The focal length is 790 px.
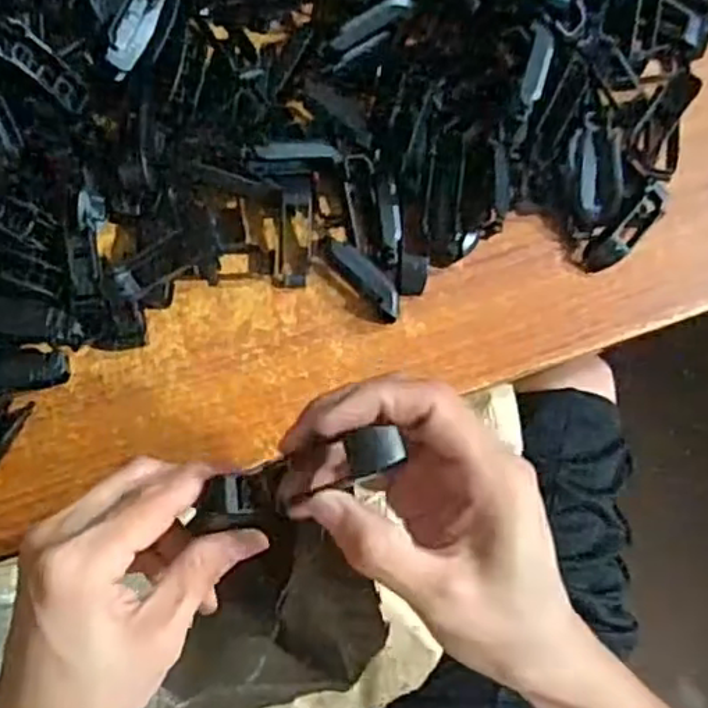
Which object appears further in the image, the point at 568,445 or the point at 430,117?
the point at 568,445

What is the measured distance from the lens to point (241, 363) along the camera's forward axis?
0.395m

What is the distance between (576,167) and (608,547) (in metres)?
0.245

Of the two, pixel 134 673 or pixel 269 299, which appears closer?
pixel 134 673

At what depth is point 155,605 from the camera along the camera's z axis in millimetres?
272

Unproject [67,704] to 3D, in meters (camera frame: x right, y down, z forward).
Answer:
(-0.094, 0.115, 0.249)

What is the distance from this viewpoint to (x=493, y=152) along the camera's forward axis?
15.60 inches

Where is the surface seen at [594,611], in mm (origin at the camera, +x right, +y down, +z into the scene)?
(146, 158, 479)

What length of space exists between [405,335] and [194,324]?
0.352 feet

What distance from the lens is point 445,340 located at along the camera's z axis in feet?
1.343

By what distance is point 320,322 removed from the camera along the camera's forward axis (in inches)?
15.96

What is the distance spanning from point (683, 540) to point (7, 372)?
0.967 m

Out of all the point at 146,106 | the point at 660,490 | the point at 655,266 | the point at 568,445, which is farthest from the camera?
the point at 660,490

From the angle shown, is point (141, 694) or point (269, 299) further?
point (269, 299)

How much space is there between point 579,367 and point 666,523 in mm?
639

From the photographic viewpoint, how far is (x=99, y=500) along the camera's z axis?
0.926 ft

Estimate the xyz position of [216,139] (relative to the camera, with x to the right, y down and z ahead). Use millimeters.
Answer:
(-70, -106, 402)

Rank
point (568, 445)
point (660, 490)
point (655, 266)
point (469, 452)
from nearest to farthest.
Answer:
point (469, 452) < point (655, 266) < point (568, 445) < point (660, 490)

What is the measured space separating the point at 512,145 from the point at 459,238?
2.00 inches

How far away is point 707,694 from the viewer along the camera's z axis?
1.047 meters

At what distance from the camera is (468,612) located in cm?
25.5

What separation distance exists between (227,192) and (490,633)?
9.97 inches

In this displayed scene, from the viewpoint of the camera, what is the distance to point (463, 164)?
403 millimetres
